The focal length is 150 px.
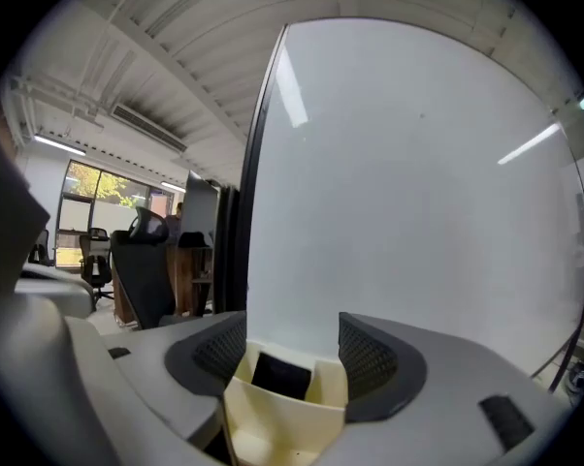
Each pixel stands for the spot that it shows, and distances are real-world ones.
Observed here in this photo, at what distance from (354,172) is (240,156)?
4.237m

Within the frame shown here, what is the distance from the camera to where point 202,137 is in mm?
2659

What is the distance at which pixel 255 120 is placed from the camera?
0.552ft

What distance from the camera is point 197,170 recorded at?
396.9cm

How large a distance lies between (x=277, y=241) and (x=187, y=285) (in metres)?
1.628

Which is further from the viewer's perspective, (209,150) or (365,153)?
(209,150)

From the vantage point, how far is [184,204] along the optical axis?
123.1 centimetres

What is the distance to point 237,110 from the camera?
2183 mm

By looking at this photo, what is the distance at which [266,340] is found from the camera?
13.6cm

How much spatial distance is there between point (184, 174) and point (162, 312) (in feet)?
16.671

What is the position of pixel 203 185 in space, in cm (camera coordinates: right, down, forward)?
(-104.6, -56.4, 153.3)

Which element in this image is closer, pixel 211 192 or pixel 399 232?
pixel 399 232

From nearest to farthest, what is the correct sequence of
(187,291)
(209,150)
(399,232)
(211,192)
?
(399,232)
(187,291)
(211,192)
(209,150)

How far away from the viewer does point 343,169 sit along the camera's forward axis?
0.135 meters

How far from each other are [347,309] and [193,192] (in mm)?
1723

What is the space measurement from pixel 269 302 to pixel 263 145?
179mm

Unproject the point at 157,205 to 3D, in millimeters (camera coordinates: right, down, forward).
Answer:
(-4614, -950, 3950)

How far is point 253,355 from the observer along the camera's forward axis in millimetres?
124

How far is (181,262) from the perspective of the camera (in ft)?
4.034

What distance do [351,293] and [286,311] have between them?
0.065 metres

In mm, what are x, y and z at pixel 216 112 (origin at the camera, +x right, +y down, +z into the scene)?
(-1339, -2161, 2021)

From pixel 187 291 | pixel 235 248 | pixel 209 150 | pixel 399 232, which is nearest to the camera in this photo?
pixel 399 232
